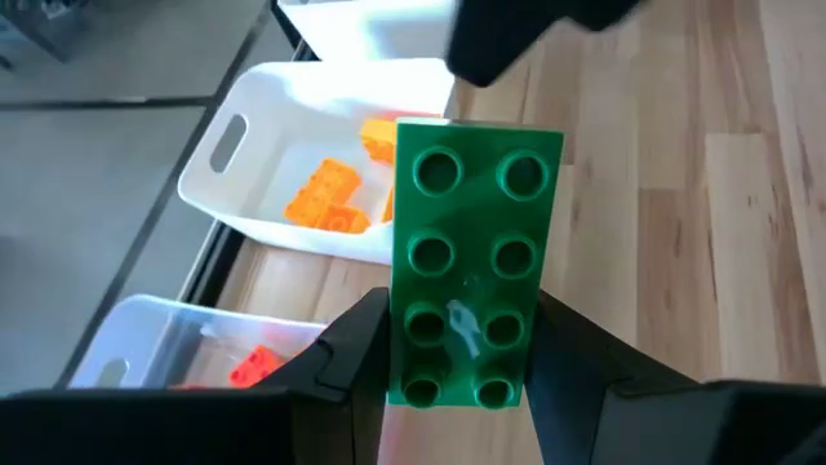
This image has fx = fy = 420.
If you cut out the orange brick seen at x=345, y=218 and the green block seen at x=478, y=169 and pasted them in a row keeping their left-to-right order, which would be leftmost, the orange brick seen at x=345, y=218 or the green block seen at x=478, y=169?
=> The orange brick.
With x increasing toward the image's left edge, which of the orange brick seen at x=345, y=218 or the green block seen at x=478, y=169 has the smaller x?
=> The green block.
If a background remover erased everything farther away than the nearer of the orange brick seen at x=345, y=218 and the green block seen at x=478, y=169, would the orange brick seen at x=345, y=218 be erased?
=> Yes.
